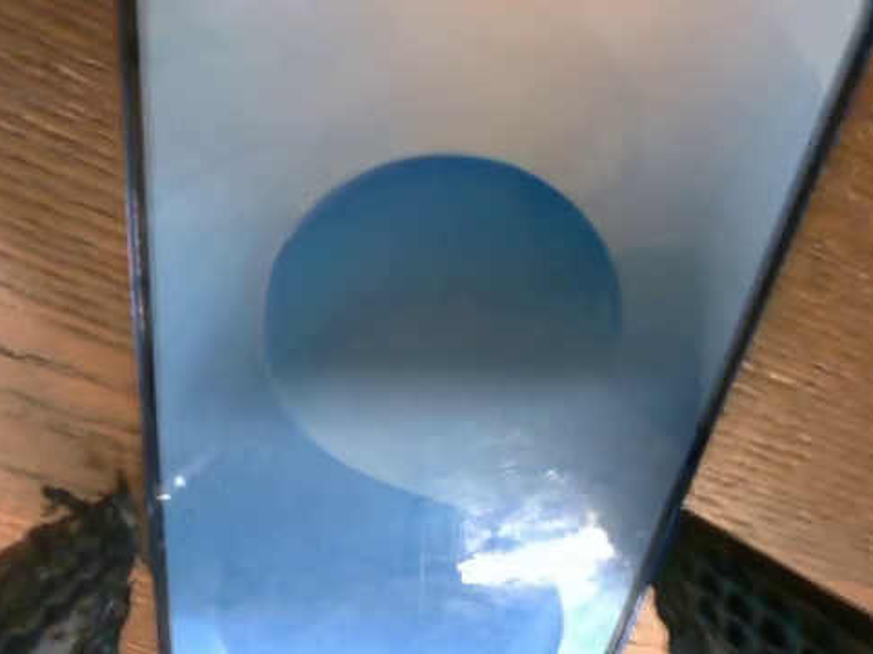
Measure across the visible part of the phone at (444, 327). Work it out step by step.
Actual span ≈ 8.6 cm
Endpoints: (137, 327), (752, 327)
Apparent span = 752 - 137 = 615 px
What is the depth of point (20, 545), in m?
0.075
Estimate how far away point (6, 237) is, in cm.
7.9
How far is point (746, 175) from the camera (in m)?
0.073
